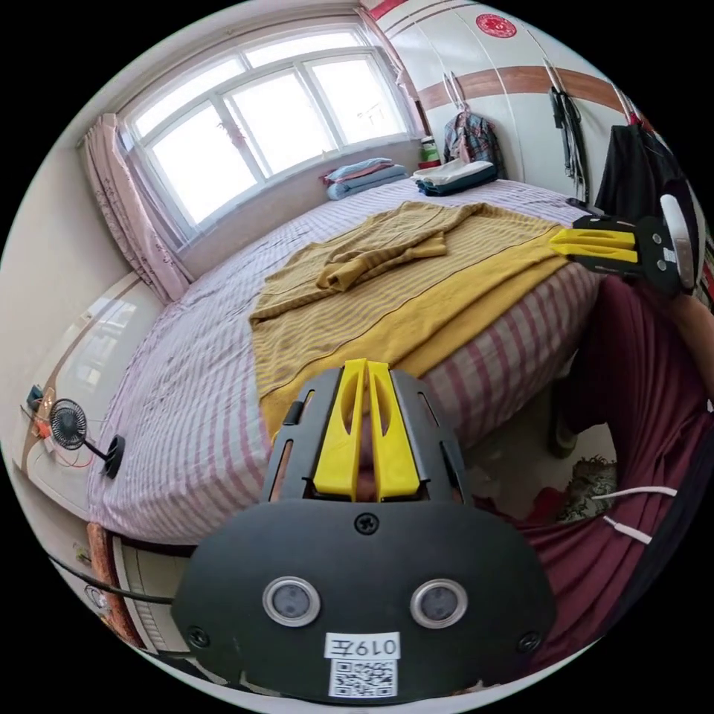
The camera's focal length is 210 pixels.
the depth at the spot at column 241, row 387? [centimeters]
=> 33.7 cm
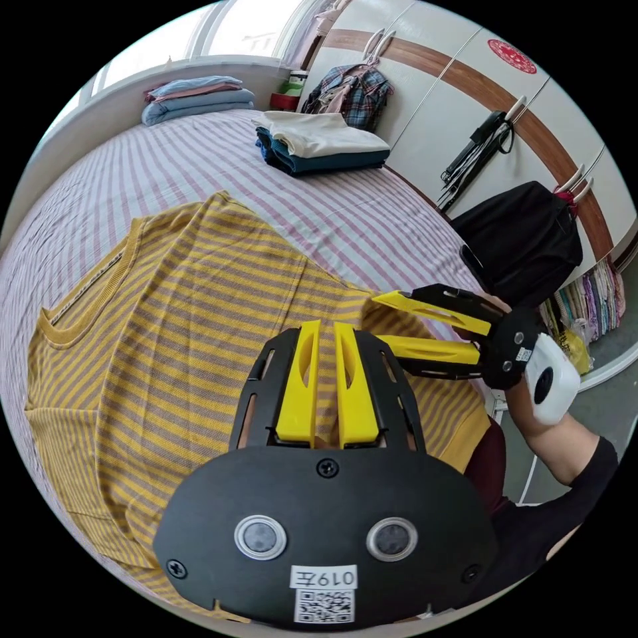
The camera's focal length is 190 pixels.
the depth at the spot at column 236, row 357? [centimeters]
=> 17.7 cm
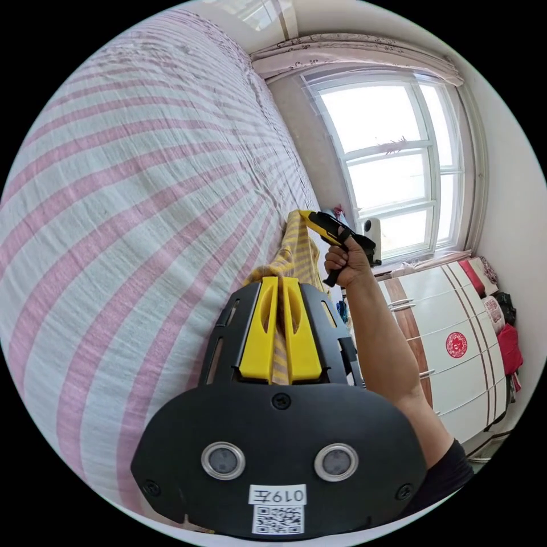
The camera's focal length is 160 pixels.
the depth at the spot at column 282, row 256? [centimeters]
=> 24.3 cm
